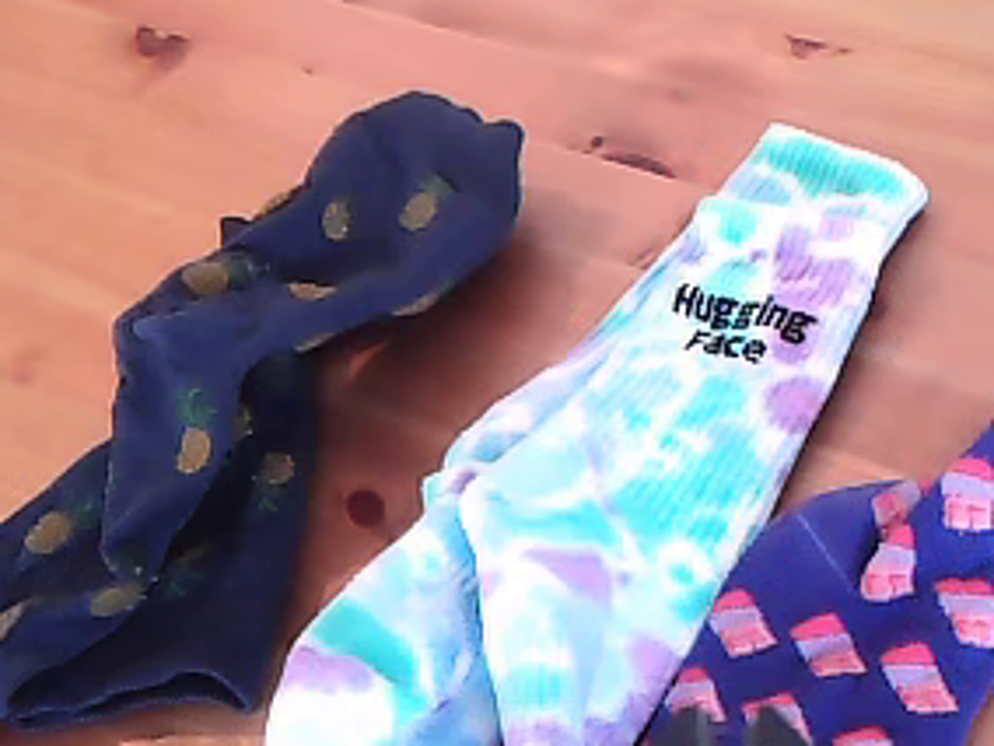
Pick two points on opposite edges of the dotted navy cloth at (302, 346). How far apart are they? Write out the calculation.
Physical size ≈ 25.7 cm
Opposite edges: (38, 727), (468, 109)
Size in pixels = √((468 − 38)² + (727 − 109)²) = 753 px
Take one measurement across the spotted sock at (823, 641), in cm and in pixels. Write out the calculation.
Physical size ≈ 8.3 cm
Opposite edges: (725, 584), (970, 727)
Size in pixels = √((970 − 725)² + (727 − 584)²) = 284 px
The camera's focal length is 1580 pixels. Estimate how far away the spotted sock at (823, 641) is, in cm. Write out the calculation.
Distance from the camera = focal length × physical size ÷ size in pixels = 1580 × 8.3 ÷ 284 = 46.2 cm
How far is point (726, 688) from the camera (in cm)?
45.1
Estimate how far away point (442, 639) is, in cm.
43.7
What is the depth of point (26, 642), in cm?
47.7
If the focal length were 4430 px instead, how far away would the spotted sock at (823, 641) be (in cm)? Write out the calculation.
Distance from the camera = focal length × physical size ÷ size in pixels = 4430 × 8.3 ÷ 284 = 129.5 cm
